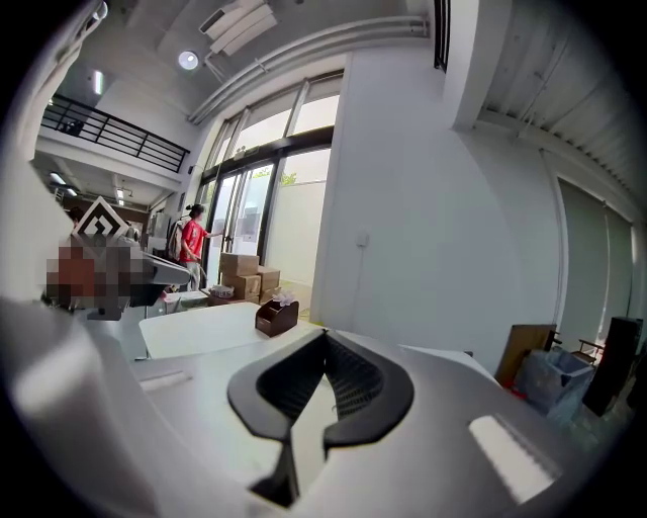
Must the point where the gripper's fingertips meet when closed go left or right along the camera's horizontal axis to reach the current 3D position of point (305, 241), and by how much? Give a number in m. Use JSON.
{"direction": "left", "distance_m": 0.197}

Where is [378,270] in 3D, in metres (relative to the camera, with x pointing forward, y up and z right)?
(1.091, -0.127, 0.409)

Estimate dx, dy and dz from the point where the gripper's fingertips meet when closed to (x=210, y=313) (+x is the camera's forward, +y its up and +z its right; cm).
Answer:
(48.5, -22.7, -52.3)

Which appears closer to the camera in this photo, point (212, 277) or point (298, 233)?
point (298, 233)

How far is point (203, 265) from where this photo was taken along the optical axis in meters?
2.551

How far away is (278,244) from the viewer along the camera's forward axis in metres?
1.881

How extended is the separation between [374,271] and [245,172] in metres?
2.618

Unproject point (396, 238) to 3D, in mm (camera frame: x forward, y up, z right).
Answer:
(1059, 113, 541)

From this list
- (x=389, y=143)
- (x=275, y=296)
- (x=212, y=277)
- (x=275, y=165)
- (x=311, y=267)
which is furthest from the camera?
(x=212, y=277)

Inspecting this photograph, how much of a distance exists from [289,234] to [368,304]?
121.8 cm

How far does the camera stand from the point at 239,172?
236.1cm

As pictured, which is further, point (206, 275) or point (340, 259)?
point (206, 275)

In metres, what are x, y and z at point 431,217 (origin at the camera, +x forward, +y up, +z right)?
(0.966, 0.268, 0.789)

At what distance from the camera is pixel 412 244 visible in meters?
1.008

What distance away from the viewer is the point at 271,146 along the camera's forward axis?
1.994m

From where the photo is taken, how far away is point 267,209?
1949 mm

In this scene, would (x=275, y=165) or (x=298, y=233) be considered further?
(x=275, y=165)

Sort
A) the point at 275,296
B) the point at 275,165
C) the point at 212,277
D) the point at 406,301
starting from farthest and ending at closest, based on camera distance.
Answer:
the point at 212,277 → the point at 275,165 → the point at 406,301 → the point at 275,296

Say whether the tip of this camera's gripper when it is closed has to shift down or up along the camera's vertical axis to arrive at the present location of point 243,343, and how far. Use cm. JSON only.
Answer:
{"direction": "down", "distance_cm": 25.3}

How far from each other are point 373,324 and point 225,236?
247.1cm

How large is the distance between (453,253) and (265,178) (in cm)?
245.3

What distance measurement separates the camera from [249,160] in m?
2.196

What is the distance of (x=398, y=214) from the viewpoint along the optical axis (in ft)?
3.489

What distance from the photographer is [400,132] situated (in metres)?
1.079

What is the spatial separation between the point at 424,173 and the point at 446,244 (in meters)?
0.581

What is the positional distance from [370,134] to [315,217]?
1028mm

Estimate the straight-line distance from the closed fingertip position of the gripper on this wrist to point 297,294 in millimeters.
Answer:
1677
